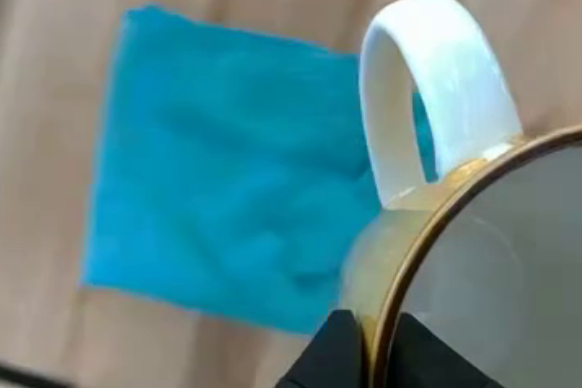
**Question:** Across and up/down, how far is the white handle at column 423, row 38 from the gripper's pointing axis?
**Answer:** Move 0.8 cm right and 5.9 cm up.

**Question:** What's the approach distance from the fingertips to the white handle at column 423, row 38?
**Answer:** Around 1.5 cm to go.

